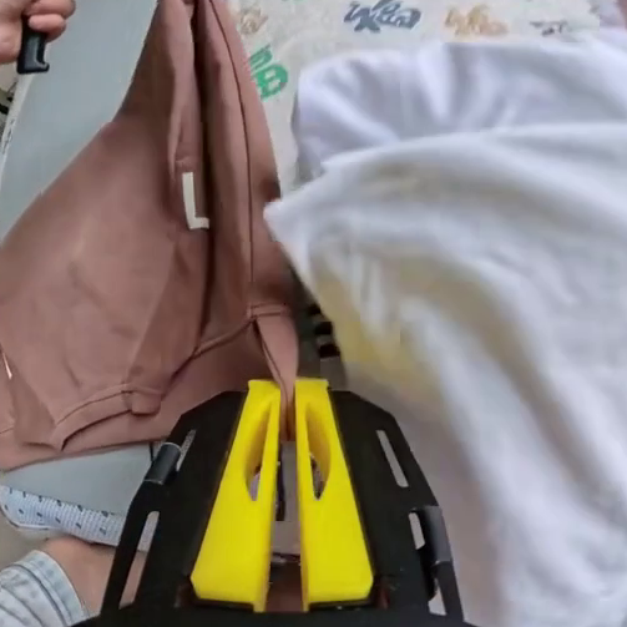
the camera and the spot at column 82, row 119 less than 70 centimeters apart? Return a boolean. True
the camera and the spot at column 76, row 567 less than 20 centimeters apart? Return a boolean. False
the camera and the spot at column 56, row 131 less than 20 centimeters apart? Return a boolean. False
